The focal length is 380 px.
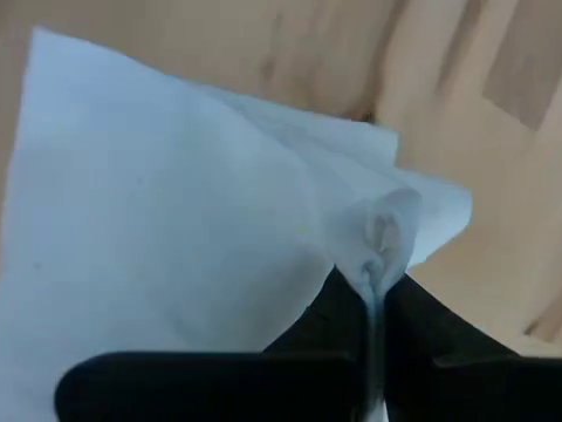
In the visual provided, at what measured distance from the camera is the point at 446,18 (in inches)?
6.27

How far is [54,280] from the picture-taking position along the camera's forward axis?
13.6 centimetres

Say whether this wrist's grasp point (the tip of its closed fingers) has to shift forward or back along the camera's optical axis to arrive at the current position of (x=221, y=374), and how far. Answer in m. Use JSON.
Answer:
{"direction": "back", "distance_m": 0.073}

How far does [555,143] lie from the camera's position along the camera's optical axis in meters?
0.187

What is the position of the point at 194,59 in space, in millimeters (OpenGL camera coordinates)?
(-30, 53, -137)

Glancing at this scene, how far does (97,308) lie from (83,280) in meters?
0.011

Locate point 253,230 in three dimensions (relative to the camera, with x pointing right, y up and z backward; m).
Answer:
(-0.010, -0.008, -0.150)

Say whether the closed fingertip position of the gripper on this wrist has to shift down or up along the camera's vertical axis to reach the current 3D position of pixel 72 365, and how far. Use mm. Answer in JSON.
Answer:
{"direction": "down", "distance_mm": 34}

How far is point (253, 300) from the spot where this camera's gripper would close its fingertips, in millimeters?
59

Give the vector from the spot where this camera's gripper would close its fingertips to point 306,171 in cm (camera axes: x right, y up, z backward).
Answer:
(-1.0, 3.6, -4.2)

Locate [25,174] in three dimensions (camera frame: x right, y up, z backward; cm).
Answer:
(-8.2, 1.2, -12.9)

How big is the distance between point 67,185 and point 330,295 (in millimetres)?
100

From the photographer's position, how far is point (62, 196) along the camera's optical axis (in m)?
0.132

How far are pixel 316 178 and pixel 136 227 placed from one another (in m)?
0.069

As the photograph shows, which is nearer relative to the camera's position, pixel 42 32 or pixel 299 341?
pixel 299 341

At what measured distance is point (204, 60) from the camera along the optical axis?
5.41 inches

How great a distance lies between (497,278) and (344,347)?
0.168m

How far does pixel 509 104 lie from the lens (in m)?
0.176

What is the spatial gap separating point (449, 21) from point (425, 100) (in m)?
0.035

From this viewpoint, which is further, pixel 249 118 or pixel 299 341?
pixel 249 118

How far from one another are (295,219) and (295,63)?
60 millimetres

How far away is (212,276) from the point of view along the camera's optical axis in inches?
5.90

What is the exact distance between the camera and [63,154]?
0.131 metres

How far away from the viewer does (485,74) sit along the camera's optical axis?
0.169 meters

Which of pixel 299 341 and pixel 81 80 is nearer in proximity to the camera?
pixel 299 341
